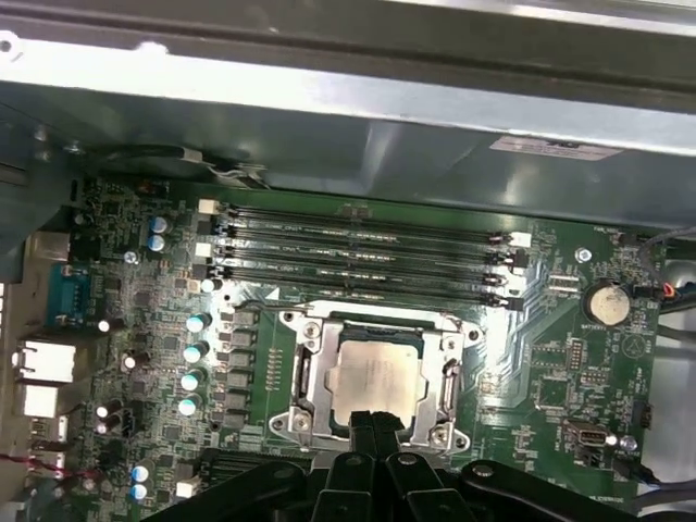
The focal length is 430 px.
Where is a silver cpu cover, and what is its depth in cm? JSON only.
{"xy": [365, 358], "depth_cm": 21.2}
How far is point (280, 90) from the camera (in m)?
0.069
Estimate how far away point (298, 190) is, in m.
0.218
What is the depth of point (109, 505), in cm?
22.0
